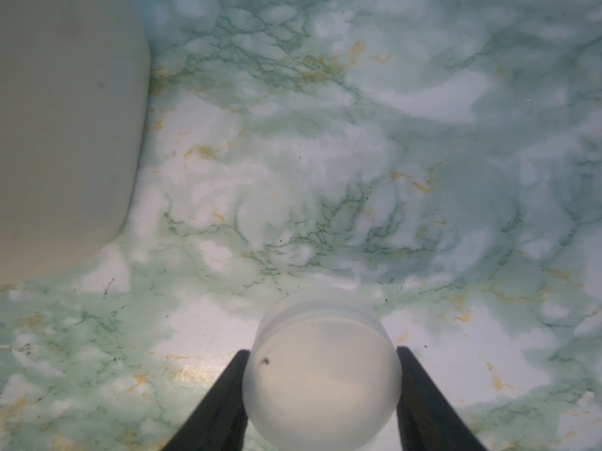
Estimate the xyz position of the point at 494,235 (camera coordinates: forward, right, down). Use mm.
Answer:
(152, 122, 6)

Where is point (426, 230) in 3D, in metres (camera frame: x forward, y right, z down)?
(0.156, 0.080, 0.003)

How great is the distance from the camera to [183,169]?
17.2 centimetres

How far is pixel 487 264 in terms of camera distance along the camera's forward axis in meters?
0.153

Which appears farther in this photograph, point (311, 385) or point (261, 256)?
point (261, 256)

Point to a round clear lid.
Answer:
(323, 382)

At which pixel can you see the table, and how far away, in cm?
[445, 156], 15.5 cm

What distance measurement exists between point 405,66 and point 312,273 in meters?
0.138

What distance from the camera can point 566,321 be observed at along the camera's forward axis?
0.148 meters

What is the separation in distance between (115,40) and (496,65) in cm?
22.3

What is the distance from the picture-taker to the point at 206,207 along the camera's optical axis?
6.71 inches

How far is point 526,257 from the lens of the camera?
0.151 metres

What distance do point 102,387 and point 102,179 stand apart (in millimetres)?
133

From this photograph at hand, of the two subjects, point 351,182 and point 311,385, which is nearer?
point 311,385

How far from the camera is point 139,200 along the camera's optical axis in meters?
0.175

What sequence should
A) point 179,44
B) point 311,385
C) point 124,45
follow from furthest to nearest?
point 179,44 > point 124,45 > point 311,385

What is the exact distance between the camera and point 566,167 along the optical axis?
14.8cm

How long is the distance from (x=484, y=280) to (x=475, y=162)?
0.230 feet

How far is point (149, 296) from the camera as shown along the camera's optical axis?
0.175 meters
